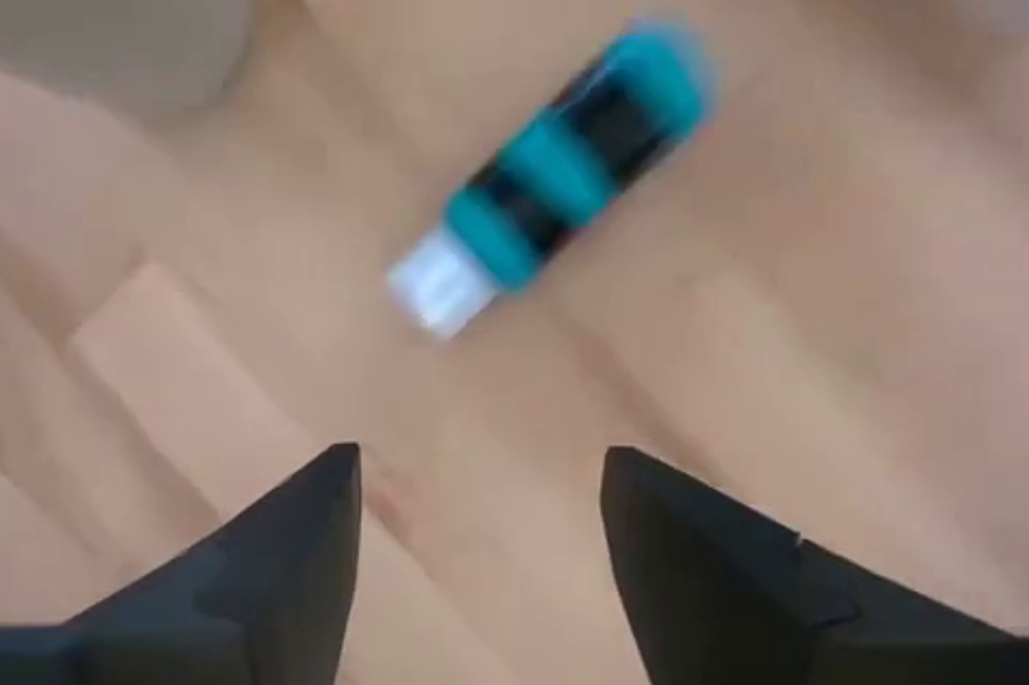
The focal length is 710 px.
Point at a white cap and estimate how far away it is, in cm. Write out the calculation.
Location: (442, 283)
Endpoints: (410, 252), (473, 315)
Size in pixels = sqrt((473 - 410)^2 + (315 - 252)^2) = 89 px
True size ≈ 2.6 cm
Distance from the camera = focal length * true size / size in pixels = 710 * 2.6 / 89 = 20.7 cm
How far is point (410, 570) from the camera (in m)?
0.237
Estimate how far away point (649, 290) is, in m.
0.220
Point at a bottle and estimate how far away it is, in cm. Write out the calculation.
Location: (627, 111)
Endpoints: (515, 138), (591, 219)
Size in pixels = sqrt((591 - 515)^2 + (219 - 138)^2) = 111 px
True size ≈ 3.1 cm
Distance from the camera = focal length * true size / size in pixels = 710 * 3.1 / 111 = 19.8 cm
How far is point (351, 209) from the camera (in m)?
0.227
